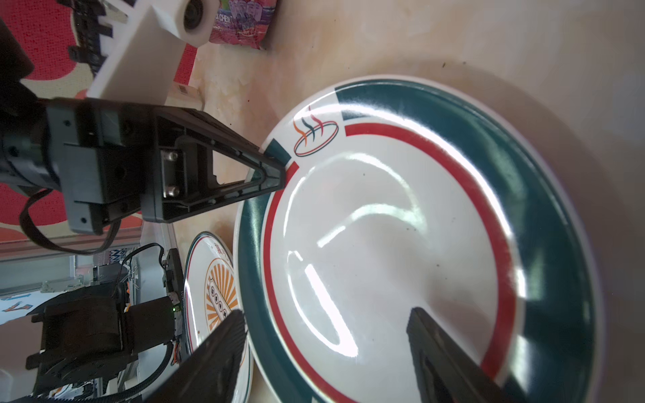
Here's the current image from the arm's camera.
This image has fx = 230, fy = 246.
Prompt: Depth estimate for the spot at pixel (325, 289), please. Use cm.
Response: ~14.6 centimeters

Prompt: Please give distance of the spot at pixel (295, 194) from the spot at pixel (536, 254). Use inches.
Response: ~5.0 inches

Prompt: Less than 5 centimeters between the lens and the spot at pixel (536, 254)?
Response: no

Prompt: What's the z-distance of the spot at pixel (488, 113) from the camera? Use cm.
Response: ~8.1 centimeters

